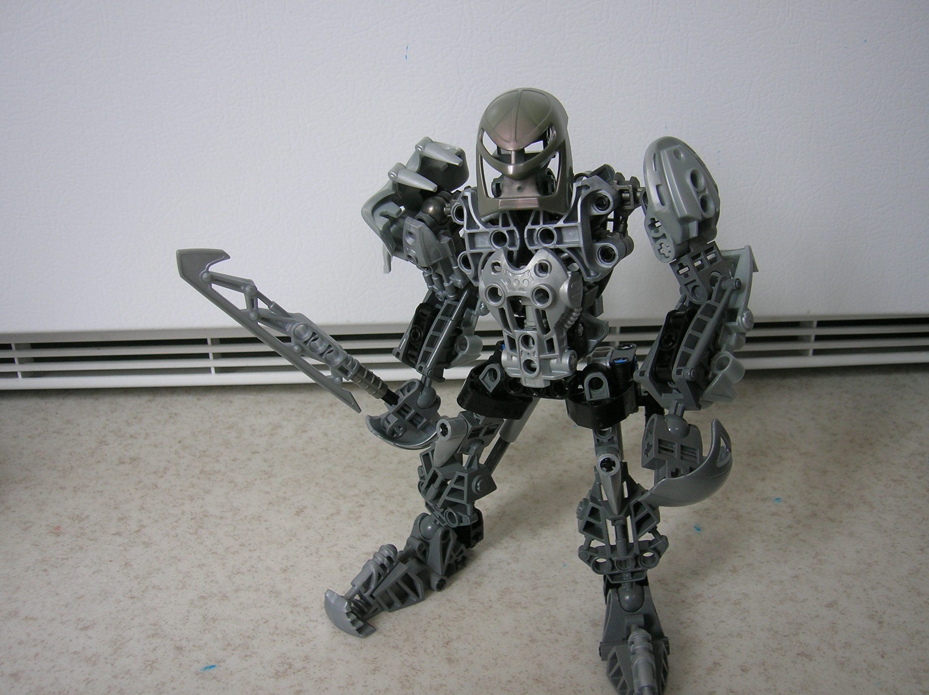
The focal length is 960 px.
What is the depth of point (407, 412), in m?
0.325
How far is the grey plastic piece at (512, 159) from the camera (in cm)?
30.8
